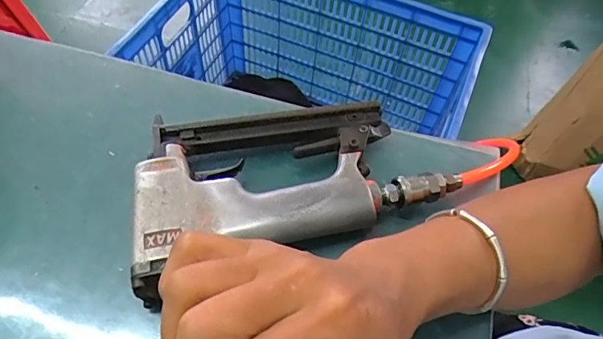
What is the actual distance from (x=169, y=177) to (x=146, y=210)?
0.092 ft

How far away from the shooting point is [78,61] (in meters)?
0.405

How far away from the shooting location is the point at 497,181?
35.9cm

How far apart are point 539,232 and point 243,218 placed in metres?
0.181

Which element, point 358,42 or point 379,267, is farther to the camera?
point 358,42

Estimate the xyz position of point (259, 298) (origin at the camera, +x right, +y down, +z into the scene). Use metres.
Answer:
(-0.014, 0.044, 0.153)

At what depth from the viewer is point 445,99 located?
116.3 centimetres

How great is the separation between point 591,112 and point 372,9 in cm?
53.2

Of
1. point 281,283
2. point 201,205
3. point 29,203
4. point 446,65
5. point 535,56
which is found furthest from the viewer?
point 535,56

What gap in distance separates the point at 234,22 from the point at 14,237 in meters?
1.054

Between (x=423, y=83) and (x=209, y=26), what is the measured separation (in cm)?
58.4

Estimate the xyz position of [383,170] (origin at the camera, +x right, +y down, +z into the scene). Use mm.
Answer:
(67, 1, 362)

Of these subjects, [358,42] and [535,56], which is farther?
[535,56]

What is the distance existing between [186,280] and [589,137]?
110.1cm

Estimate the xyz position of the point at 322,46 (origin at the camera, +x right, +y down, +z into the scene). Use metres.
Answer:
(0.057, -0.332, 1.204)

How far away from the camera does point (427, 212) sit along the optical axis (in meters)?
0.337

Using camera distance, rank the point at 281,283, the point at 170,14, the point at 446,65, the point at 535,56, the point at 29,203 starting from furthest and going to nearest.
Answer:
the point at 535,56, the point at 446,65, the point at 170,14, the point at 29,203, the point at 281,283

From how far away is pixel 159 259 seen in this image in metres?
0.261

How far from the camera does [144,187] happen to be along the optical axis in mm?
292

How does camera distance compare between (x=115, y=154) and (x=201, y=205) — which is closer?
(x=201, y=205)

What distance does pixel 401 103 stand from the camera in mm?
1243

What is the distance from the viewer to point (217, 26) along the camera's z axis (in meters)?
1.233

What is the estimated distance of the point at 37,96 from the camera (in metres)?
0.377
